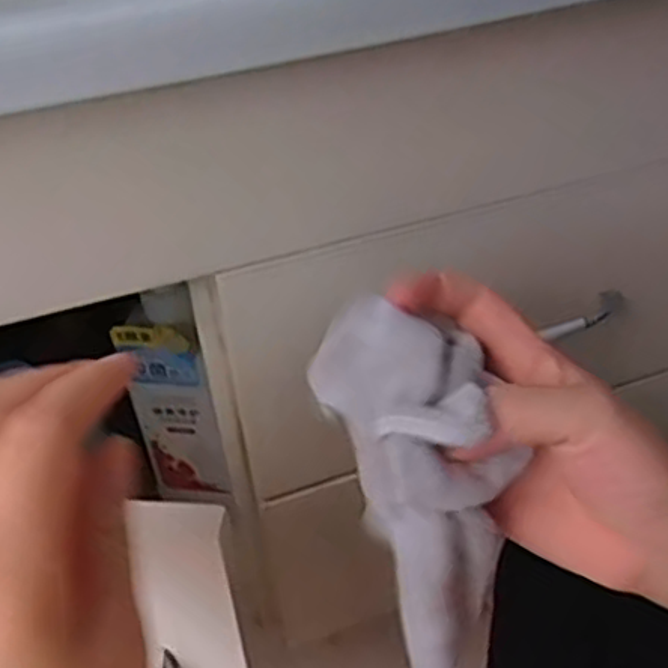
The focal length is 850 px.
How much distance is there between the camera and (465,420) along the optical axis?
288 mm

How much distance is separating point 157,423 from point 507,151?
36.3 centimetres

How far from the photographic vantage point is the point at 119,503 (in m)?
0.25

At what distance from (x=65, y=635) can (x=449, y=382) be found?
155 mm

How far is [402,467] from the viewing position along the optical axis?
11.65 inches

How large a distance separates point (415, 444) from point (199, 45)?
19.0 cm

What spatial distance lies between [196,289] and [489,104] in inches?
7.10

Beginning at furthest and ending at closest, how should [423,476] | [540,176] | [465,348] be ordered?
[540,176] > [465,348] > [423,476]

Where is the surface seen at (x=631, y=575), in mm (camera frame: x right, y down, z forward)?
(113, 91, 323)

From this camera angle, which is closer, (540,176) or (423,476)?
(423,476)

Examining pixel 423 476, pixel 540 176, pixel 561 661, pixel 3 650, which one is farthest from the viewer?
pixel 561 661

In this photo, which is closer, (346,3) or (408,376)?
(408,376)

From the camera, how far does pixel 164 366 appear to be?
0.62 metres

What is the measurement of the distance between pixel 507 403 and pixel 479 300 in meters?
0.06

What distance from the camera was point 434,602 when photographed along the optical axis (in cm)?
30.4

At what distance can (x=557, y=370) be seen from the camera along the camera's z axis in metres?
0.33

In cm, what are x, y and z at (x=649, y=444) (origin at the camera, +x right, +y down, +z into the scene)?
(11.2, 3.9, 30.0)

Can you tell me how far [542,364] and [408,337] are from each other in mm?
56

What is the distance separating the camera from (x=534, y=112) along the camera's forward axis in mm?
422

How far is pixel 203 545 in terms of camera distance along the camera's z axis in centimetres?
33.2

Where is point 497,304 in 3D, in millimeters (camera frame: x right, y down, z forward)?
(66, -12, 343)

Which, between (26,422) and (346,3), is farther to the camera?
(346,3)

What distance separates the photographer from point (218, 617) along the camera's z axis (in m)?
0.35
